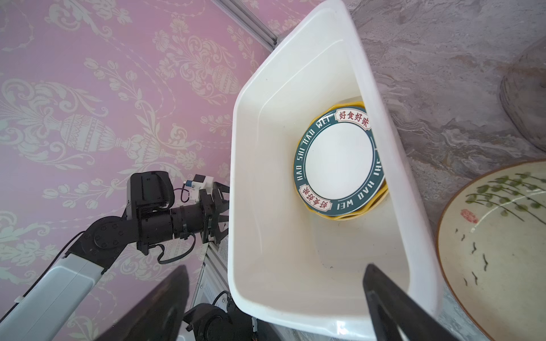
Which side would I find the yellow plate @ (351, 214) on relative to my fingers, left or right? -> It's right for the yellow plate @ (351, 214).
to point at the white plastic bin @ (295, 309) how must the gripper move in left right and up down
No need to be exact. -> Shift it 1 inch right and 4 inches down.
fingertips to the yellow plate @ (351, 214), forward component along the approach axis only? No need to be exact. -> Roughly 7 inches ahead of the tips.
